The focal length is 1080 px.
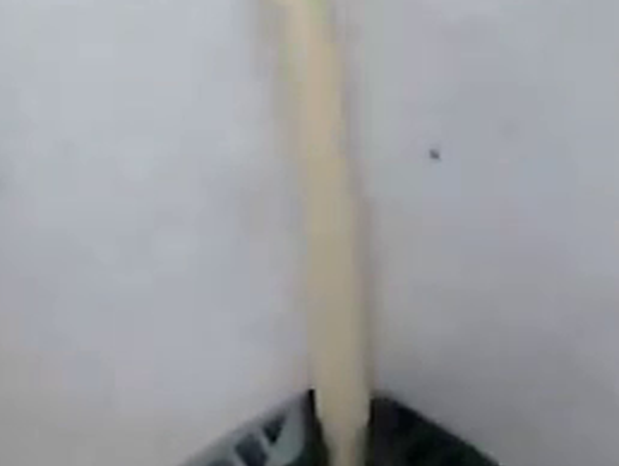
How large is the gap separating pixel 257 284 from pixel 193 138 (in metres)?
0.02

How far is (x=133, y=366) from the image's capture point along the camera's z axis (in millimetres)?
124

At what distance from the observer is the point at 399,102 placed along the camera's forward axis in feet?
0.36

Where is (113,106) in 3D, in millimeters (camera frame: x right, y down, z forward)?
(-20, -13, 113)

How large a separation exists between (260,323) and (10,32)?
40 mm

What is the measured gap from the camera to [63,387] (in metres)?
0.13

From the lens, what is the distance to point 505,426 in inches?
4.82

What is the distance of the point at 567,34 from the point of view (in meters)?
0.11

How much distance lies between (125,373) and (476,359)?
0.04 metres

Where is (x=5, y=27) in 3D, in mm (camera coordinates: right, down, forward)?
(-30, -21, 111)

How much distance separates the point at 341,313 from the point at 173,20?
3.6cm

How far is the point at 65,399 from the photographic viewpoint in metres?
0.13

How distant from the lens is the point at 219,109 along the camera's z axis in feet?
0.37

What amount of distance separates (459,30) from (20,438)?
0.227ft

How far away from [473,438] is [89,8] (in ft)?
0.21

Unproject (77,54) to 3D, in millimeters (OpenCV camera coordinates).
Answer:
(-23, -18, 111)

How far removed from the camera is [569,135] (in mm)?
109

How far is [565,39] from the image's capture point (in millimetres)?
106
